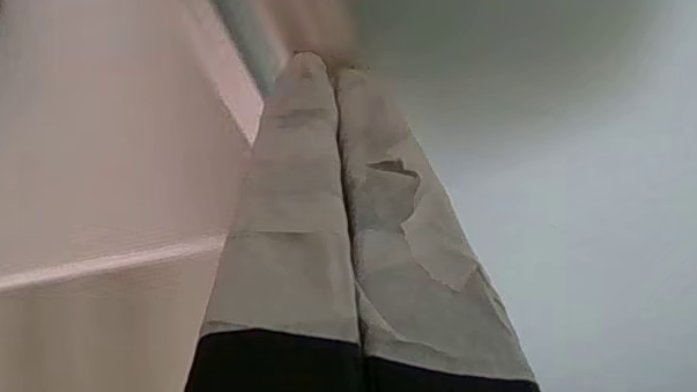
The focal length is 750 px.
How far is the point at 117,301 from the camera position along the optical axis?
92.1 centimetres

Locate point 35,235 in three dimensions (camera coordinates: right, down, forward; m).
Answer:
(-0.203, 0.026, 0.466)

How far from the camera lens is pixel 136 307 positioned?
0.915 meters

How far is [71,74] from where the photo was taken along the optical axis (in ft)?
1.678

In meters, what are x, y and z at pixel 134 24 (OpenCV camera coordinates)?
(-0.156, -0.124, 0.521)

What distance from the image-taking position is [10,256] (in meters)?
0.463

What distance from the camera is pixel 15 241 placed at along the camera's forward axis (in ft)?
1.530

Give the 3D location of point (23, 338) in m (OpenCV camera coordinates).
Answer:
(-0.412, 0.181, 0.919)

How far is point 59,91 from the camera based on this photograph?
1.664 ft

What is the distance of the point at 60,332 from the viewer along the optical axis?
3.002ft

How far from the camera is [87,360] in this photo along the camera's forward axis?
2.951ft

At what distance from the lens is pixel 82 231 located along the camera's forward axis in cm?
46.2
